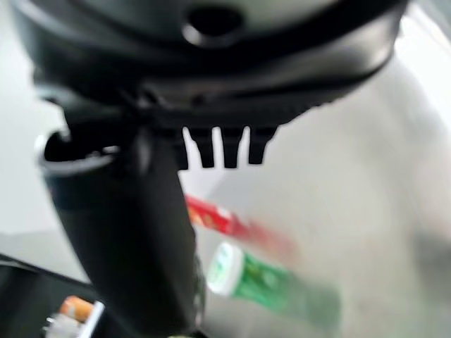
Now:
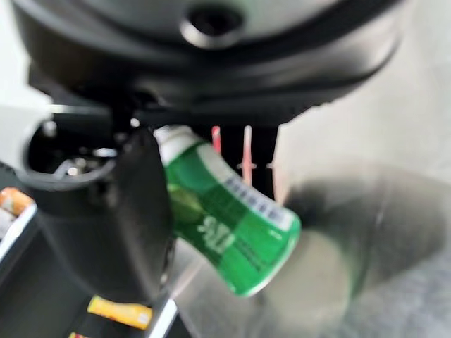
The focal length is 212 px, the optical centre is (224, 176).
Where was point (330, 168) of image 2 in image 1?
[309, 261]
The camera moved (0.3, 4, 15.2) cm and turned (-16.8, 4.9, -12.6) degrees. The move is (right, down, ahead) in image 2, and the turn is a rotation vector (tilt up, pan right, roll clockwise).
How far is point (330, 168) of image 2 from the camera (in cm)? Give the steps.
In image 1: (309, 261)
Lens distortion: small
Corrected for the turn = (309, 261) rotated by (16.8, -4.9, 12.6) degrees = (271, 206)
Shift in x = 271 - 330 = -59 px
Pixels from centre = 271 - 224 = 47 px
Depth = (focal length * move right - pixels from centre * move ahead) / shift = (212 * 0.3 - 47 * 15.2) / (-59) = (63.6 - 714.4) / (-59) = -650.8 / (-59) = 11.0 cm
